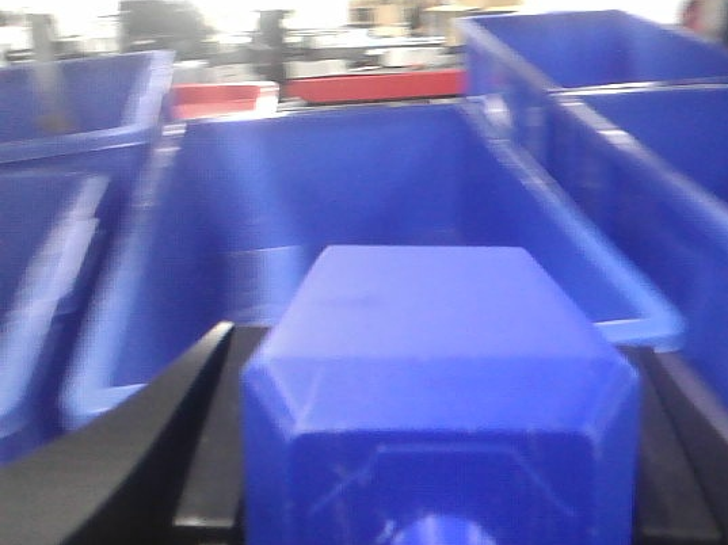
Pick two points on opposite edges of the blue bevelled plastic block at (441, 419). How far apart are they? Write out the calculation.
Real size ≈ 4.4 cm
Endpoints: (244, 419), (636, 419)
Size in pixels = 636 - 244 = 392 px
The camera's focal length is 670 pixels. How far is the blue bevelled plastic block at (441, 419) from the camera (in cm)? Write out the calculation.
Depth = focal length · real size / size in pixels = 670 · 4.4 / 392 = 7.5 cm
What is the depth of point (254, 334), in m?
0.112
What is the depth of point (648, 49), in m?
1.173
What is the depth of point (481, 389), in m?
0.073
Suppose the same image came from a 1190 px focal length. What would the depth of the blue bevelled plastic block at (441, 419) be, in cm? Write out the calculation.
Depth = focal length · real size / size in pixels = 1190 · 4.4 / 392 = 13.4 cm
